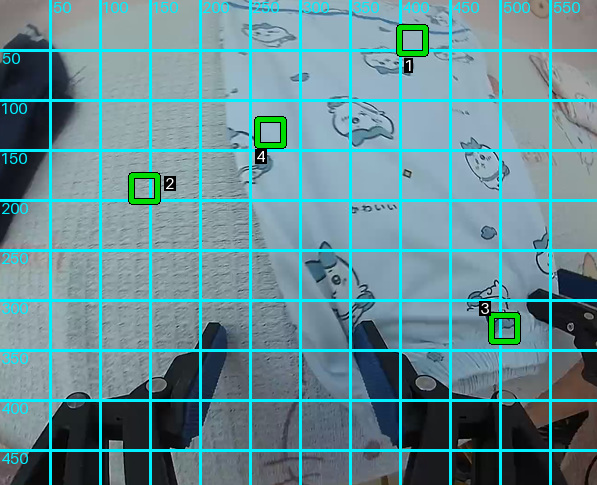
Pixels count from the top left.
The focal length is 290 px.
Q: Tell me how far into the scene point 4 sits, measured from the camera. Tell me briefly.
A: Somewhere near 13.2 cm.
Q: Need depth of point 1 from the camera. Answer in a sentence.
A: I'd say 18.5 cm.
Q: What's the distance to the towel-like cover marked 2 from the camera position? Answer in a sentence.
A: That's 12.8 cm.
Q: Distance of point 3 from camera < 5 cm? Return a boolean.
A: False
